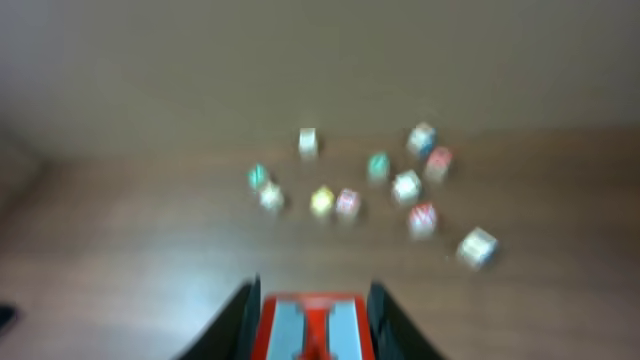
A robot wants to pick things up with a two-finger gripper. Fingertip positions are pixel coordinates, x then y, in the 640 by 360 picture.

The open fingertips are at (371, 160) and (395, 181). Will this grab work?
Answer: Yes

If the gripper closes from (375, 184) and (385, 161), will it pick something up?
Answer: Yes

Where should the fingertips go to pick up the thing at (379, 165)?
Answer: [[364, 174], [394, 171]]

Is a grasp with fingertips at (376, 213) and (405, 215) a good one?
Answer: No

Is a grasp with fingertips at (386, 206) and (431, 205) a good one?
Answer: No

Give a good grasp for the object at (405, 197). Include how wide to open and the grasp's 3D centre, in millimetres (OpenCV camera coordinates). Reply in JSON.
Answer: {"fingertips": [[389, 193], [424, 193]], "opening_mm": 57, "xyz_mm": [151, 23, 546]}

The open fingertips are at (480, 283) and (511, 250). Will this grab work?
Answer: No

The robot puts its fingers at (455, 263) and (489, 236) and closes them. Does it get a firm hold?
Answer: Yes

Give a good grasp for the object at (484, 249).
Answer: [[465, 273], [492, 238]]

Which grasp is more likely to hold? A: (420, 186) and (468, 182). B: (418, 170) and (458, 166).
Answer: B

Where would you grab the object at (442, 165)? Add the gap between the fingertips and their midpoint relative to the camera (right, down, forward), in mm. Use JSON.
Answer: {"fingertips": [[424, 164], [453, 174]], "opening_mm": 51, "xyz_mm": [211, -17, 560]}

